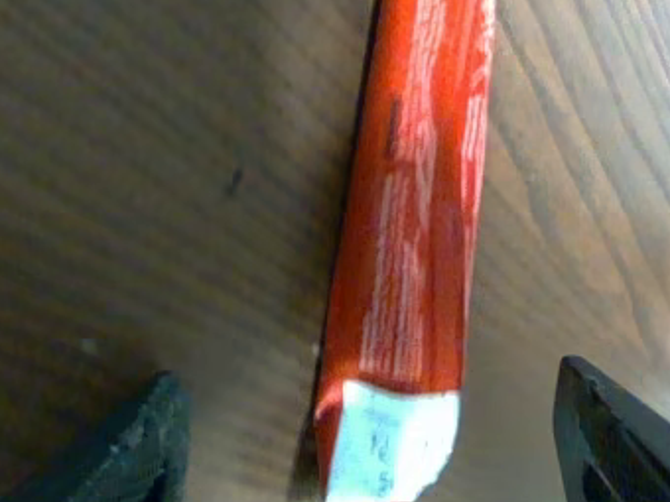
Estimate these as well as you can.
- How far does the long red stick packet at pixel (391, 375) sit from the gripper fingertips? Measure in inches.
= 0.5
